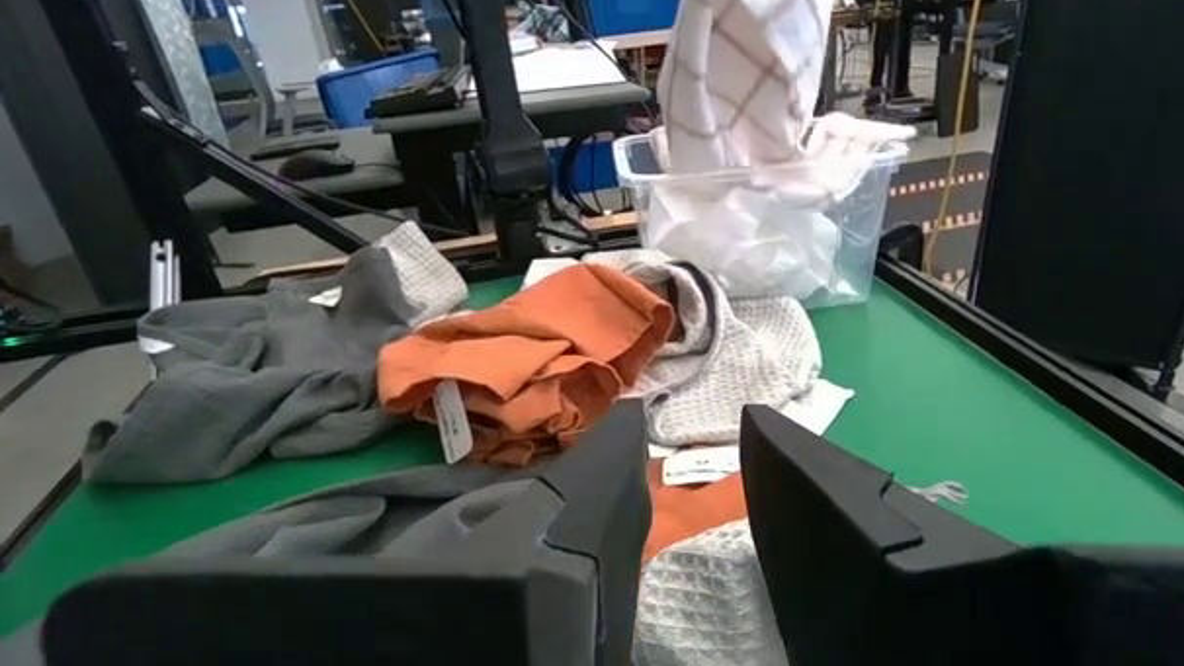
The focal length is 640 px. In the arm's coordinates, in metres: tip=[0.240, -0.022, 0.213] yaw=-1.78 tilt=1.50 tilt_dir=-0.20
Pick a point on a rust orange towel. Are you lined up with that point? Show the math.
Rust orange towel: at (544, 354)
Spot straight below the gripper: below the picture
Error right in the picture ~ -0.086 m
Error up in the picture ~ 0.282 m
Picture right, in the arm's axes = (cos(yaw), sin(yaw)) = (cos(-1.78), sin(-1.78)) = (-0.208, -0.978)
Picture up, in the arm's axes = (-sin(yaw), cos(yaw)) = (0.978, -0.208)
Move = error right * picture right + error up * picture up = -0.086 * (-0.208, -0.978) + 0.282 * (0.978, -0.208) = (0.294, 0.025) m
New position = tip + move = (0.240, -0.022) + (0.294, 0.025) = (0.534, 0.003) m
Length of the move = sqrt(0.294**2 + 0.025**2) = 0.295 m
Lined up (within 0.02 m)? 0.295 >= 0.02, so no
